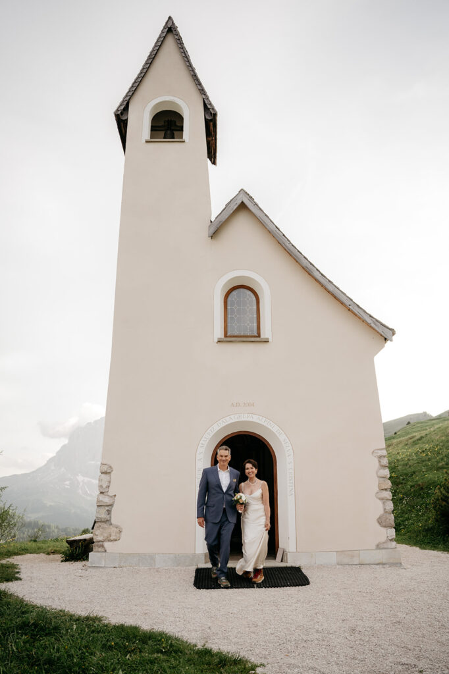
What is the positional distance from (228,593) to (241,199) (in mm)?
7730

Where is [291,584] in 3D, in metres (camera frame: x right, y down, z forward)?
(1.01, 3.69, 6.55)

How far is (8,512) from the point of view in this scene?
64.6ft

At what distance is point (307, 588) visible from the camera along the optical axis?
638 centimetres

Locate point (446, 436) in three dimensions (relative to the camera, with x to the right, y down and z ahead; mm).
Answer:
(10592, 4769, 20984)

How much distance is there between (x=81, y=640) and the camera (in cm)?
385

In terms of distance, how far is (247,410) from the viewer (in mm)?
8766

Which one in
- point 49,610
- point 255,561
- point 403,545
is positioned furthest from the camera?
point 403,545

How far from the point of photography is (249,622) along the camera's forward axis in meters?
4.74

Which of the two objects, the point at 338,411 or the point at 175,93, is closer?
the point at 338,411

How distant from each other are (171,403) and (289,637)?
511cm

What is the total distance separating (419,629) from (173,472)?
195 inches

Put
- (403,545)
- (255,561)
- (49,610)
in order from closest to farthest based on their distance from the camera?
(49,610) → (255,561) → (403,545)

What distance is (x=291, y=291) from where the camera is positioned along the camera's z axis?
378 inches

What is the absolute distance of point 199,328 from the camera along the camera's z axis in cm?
930

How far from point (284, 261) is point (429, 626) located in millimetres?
7074

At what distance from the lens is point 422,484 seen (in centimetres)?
1481

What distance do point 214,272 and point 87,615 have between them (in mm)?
6768

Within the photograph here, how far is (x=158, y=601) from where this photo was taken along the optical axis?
5.61 metres

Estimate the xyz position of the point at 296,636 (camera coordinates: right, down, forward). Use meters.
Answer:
(0.70, 2.92, 4.28)

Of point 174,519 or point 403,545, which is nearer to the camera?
point 174,519

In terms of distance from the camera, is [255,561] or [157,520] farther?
[157,520]

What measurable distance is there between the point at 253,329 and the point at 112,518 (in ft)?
15.5
